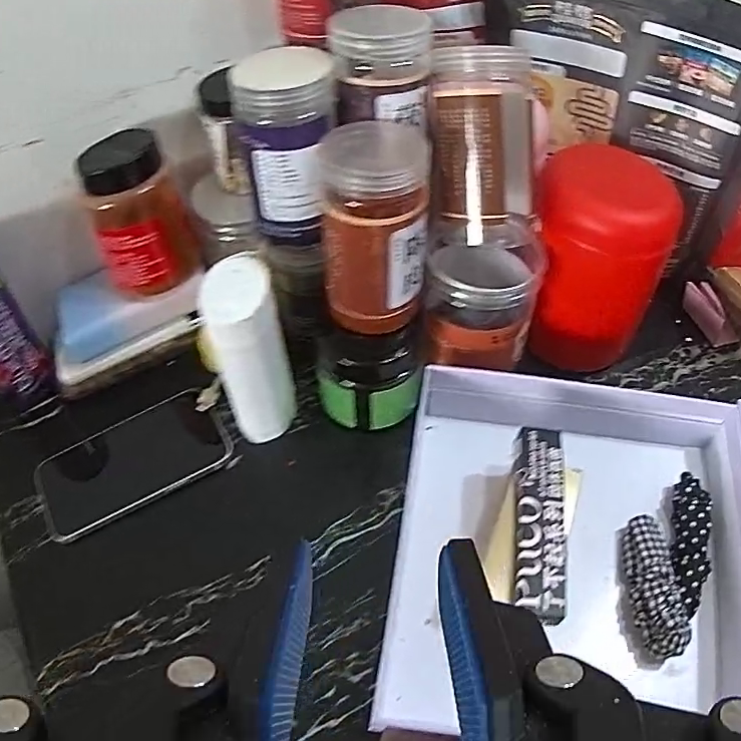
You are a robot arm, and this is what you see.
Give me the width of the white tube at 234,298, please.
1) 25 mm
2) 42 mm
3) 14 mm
2)
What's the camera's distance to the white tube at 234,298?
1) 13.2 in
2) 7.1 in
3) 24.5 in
1)
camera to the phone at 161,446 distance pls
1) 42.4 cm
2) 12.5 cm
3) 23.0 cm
1)
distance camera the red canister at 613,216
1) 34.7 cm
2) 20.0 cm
1)
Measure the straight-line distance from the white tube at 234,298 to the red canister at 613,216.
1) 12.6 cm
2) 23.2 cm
2)
